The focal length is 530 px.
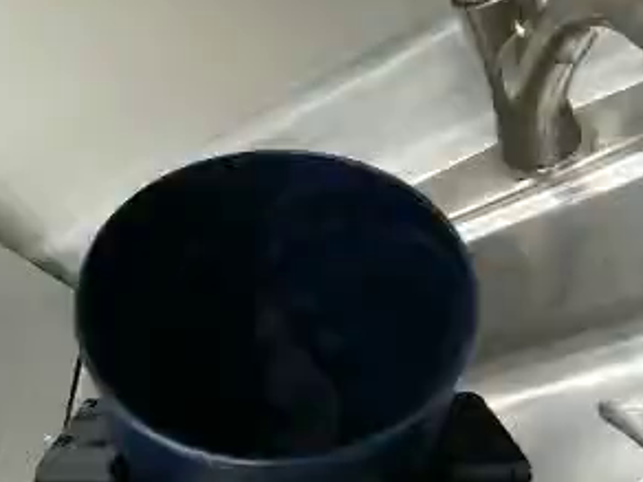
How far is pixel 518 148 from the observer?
40.6 centimetres

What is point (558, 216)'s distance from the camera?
413mm

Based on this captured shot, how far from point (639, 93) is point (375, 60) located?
7.94 inches

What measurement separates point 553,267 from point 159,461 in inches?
16.85

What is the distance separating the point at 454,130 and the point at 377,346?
38.8 cm

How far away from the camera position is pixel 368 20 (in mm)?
452

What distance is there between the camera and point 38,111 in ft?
1.555

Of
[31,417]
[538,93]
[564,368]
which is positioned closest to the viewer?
[538,93]

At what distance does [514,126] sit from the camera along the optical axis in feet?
1.289

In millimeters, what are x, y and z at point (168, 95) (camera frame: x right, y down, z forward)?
(-141, -132, 479)

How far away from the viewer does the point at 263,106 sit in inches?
19.64

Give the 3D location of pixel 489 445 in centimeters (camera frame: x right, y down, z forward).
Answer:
(4.0, 5.0, 12.8)

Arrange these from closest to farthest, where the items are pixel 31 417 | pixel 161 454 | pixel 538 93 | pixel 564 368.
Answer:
pixel 161 454, pixel 538 93, pixel 31 417, pixel 564 368

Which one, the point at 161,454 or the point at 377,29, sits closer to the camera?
the point at 161,454

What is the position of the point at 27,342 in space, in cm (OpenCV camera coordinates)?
(-28.5, 9.8, 48.1)

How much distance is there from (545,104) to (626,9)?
157 mm

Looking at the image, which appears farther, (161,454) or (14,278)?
(14,278)

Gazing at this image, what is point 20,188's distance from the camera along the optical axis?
0.534 m

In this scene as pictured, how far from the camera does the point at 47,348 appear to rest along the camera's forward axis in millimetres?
500

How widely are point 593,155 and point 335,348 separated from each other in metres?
0.324

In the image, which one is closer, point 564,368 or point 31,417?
point 31,417

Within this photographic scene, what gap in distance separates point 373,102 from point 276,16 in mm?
109

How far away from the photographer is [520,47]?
1.043 feet
